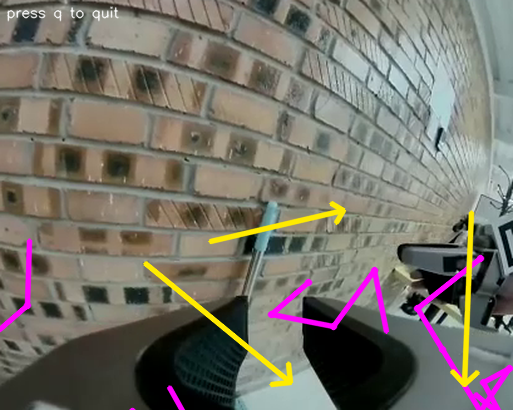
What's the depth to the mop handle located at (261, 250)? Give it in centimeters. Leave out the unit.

37.3

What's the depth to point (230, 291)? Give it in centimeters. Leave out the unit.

41.8

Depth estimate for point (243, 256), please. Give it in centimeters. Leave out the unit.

39.3

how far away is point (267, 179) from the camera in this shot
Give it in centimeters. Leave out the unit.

34.6

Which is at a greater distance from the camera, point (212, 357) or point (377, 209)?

point (377, 209)

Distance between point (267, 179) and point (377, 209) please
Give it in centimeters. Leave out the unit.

42.4

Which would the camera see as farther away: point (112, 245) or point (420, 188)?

point (420, 188)

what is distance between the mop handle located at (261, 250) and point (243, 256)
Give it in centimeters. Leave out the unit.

4.6

